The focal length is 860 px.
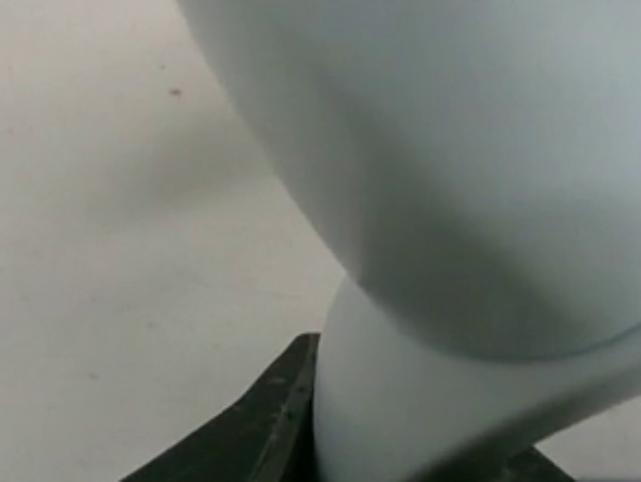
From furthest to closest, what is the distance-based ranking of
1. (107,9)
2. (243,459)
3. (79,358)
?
1. (79,358)
2. (107,9)
3. (243,459)

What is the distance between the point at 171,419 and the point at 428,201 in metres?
0.272

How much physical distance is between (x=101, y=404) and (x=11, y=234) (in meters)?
0.072

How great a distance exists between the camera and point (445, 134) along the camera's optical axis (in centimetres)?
7.8

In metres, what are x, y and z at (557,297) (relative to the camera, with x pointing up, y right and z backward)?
(-0.005, 0.021, -0.074)

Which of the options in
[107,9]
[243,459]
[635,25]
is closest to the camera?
[635,25]

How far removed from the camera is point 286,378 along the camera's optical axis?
12.1cm

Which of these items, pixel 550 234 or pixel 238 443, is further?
pixel 238 443

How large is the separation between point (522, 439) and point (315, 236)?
235 mm

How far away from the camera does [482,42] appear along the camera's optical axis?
7.4cm

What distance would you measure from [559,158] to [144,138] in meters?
0.258

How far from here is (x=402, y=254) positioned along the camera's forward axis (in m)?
0.085

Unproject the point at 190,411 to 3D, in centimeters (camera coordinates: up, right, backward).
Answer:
(-6.5, -4.9, -33.2)

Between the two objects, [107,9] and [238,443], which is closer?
[238,443]

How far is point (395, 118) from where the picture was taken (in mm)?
80

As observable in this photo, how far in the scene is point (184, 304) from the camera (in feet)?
1.063

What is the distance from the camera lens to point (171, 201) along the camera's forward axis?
0.317 m

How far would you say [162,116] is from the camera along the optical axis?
31.2cm

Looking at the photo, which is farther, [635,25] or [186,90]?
[186,90]

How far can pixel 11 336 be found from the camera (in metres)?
0.335

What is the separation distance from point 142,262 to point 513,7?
0.265m

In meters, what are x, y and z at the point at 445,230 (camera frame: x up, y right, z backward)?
(0.001, 0.012, -0.080)
